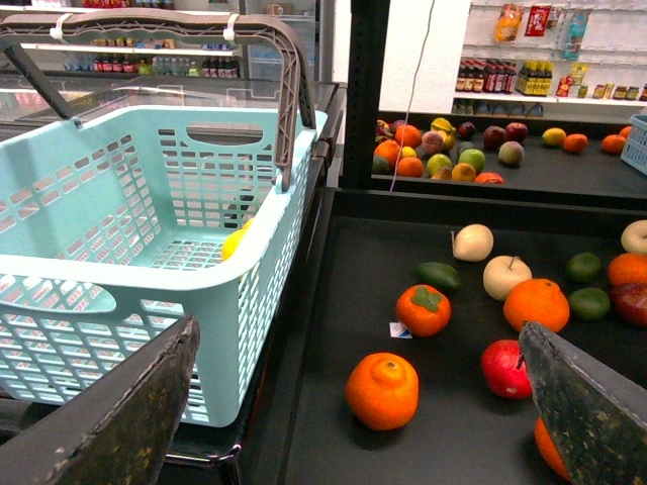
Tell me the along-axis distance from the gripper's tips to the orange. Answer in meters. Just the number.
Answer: 0.26
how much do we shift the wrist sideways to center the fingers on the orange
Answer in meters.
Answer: right 0.06
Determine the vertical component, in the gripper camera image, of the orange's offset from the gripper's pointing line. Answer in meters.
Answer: down 0.32
